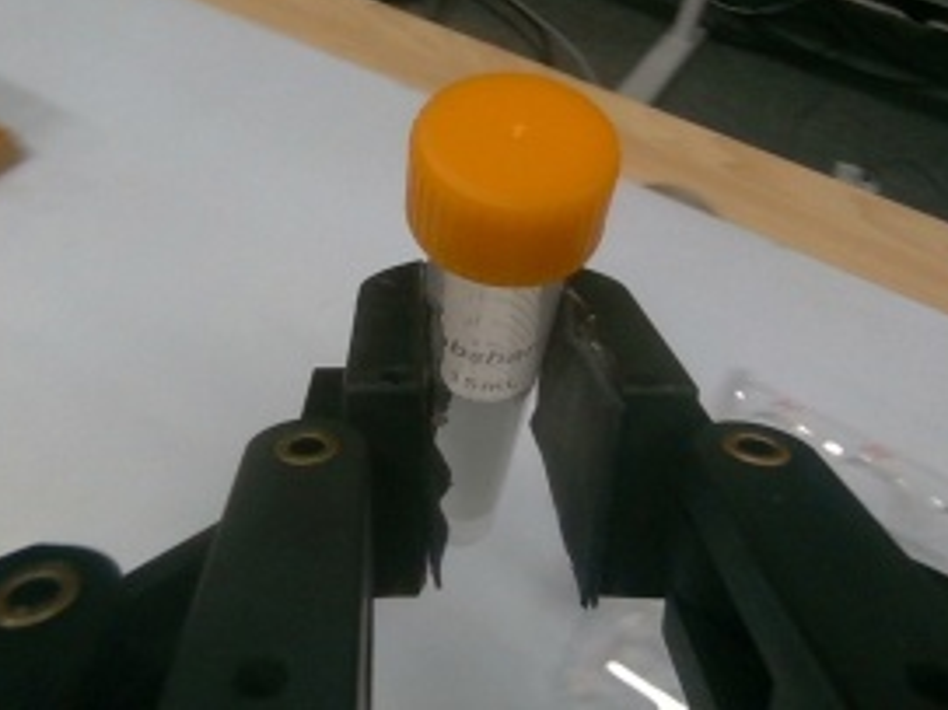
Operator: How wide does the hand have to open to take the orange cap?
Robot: Approx. 0.6 in
